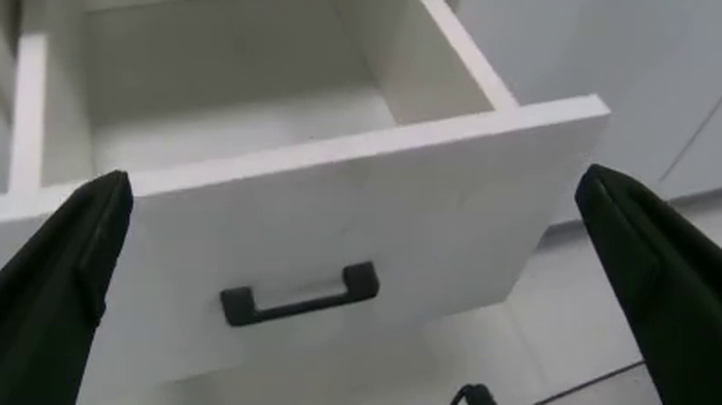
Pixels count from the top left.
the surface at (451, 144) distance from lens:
32 centimeters
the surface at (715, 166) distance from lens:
85 centimeters
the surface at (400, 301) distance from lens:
43 centimeters
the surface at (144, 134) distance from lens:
53 centimeters
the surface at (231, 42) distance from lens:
63 centimeters
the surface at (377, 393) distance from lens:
74 centimeters
